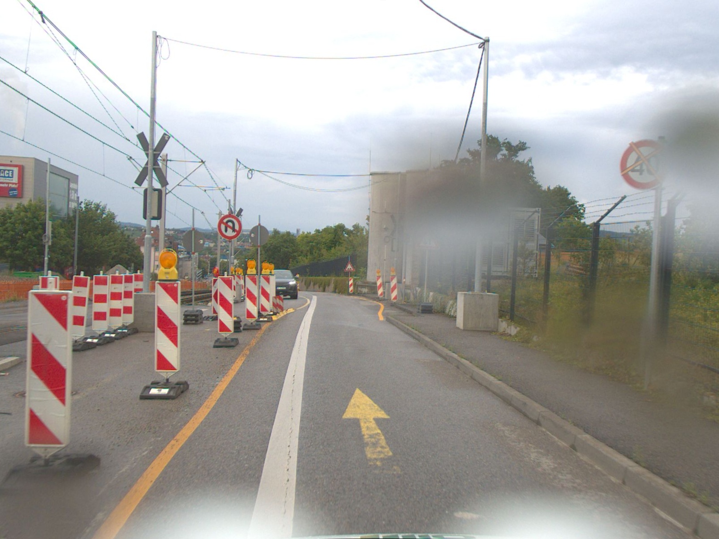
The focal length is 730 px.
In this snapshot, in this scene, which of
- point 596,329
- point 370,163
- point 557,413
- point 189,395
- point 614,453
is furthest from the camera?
point 370,163

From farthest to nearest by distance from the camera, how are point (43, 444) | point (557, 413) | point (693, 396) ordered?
1. point (693, 396)
2. point (557, 413)
3. point (43, 444)

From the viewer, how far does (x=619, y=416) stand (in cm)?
709

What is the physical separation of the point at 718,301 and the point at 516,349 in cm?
399

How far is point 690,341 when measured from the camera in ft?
34.9

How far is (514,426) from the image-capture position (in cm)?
717

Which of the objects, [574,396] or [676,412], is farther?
[574,396]

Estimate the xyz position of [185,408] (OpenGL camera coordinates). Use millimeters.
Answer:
(-1878, -1427, -7906)

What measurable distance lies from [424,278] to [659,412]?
920 inches

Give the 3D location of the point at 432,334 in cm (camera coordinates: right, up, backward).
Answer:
(160, -137, -1597)

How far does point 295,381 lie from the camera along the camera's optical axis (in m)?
9.91

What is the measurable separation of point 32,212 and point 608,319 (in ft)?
256

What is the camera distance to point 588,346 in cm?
1146

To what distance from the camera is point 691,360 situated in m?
9.17

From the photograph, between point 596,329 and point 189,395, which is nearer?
point 189,395

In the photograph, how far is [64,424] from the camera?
5063 mm

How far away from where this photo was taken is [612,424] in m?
6.76

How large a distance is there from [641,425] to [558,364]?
4.43 metres

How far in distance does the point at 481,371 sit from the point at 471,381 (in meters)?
0.40

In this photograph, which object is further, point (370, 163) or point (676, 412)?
point (370, 163)

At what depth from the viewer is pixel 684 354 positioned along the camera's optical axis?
368 inches

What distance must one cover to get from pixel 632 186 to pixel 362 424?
440cm

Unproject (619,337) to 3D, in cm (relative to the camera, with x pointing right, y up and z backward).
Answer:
(420, -105, -1160)
